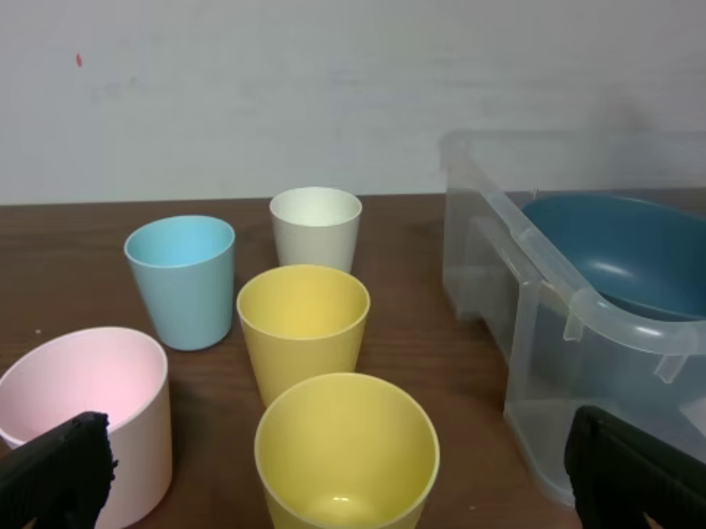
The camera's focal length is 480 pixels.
Compared with the yellow cup at [302, 303], which side edge of the frame is the blue cup at [177, 249] closer to, right or left? Left
Which of the pink cup at [96, 369] or the blue cup at [177, 249] would a wiper moving downward from the image's top border reach sooner? The blue cup
If the arm must stay on the far side of the pink cup at [96, 369] from the yellow cup at [302, 303], which side of the pink cup at [96, 369] should it be on, right or left? Left
If a right-to-left scan line sweeps across the photo, does it pass the gripper after or before the pink cup at [96, 369]? Before
